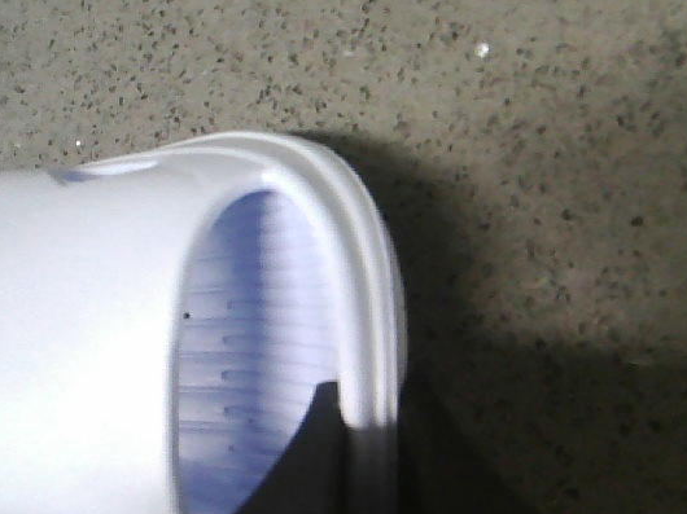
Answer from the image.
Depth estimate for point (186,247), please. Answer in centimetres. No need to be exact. 13 cm, roughly.
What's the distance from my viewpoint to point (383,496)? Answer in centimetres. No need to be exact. 10 cm, roughly.
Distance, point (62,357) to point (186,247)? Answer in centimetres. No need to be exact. Around 3 cm.
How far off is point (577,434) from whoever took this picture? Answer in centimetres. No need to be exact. About 13 cm.
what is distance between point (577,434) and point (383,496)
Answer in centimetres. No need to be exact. They're about 5 cm apart.
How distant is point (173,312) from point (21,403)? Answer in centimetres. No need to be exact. ~4 cm
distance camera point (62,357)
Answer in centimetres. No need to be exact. Somewhere near 13 cm.
